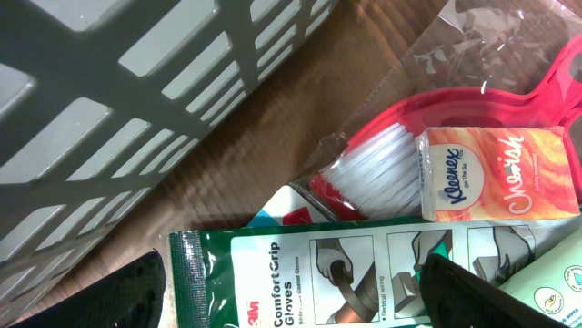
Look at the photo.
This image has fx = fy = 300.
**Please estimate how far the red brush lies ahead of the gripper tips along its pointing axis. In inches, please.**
4.1 inches

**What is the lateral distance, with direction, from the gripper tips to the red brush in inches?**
2.0 inches right

